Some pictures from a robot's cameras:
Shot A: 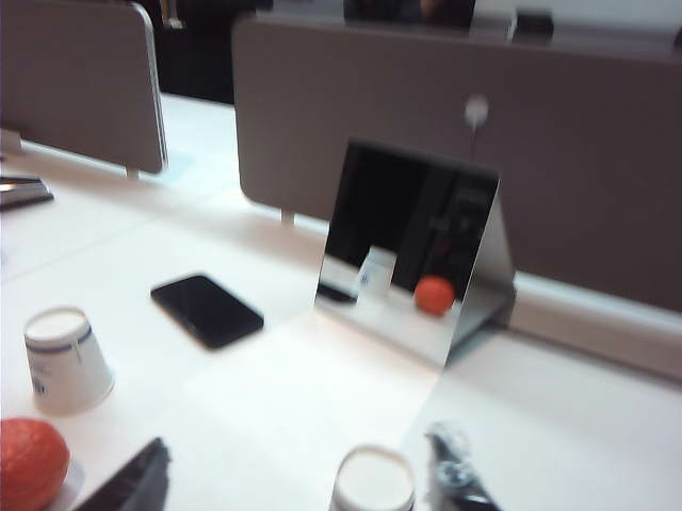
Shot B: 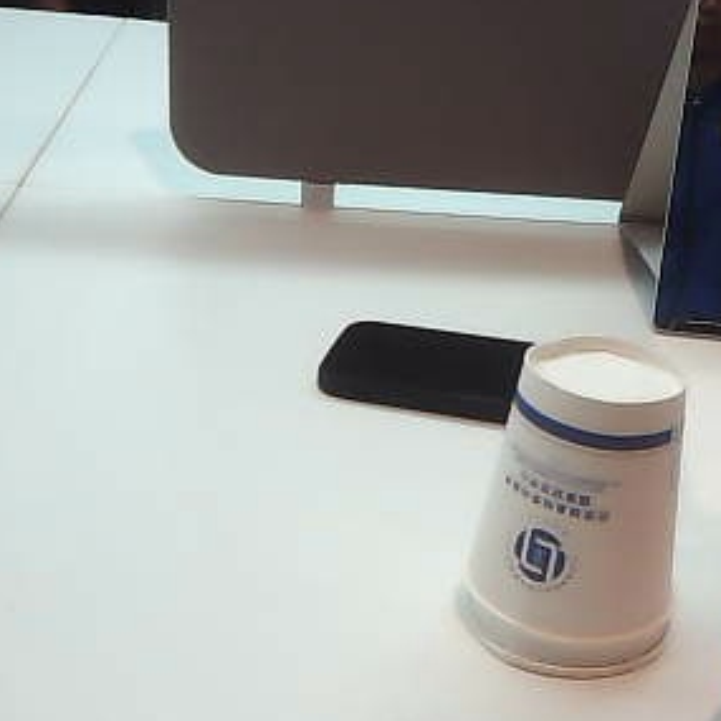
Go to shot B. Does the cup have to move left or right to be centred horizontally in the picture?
left

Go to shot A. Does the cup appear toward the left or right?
left

